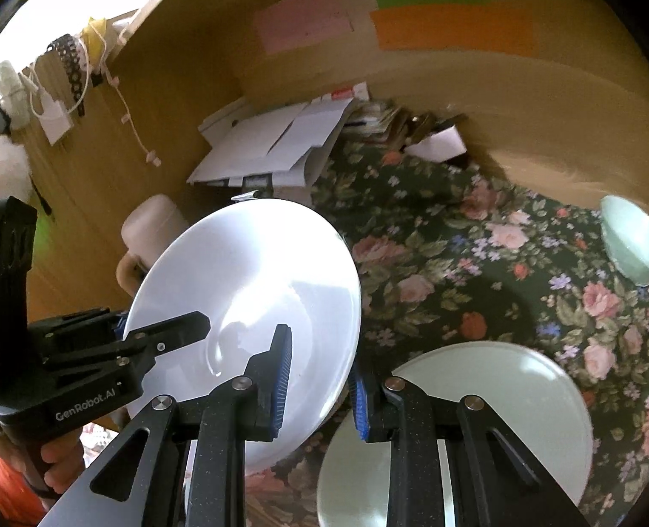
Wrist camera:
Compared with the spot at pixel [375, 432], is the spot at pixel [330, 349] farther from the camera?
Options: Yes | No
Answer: Yes
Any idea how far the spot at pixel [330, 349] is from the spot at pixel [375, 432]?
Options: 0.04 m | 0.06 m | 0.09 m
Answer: 0.06 m
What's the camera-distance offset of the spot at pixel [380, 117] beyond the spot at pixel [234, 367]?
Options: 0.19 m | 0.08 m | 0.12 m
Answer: 0.12 m
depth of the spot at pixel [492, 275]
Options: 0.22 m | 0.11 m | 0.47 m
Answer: 0.22 m
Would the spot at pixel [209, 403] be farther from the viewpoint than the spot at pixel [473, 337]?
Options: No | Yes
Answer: No
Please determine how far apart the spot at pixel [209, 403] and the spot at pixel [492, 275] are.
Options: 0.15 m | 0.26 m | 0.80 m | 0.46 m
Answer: 0.26 m
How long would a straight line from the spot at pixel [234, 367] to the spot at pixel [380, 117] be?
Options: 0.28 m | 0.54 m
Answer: 0.28 m
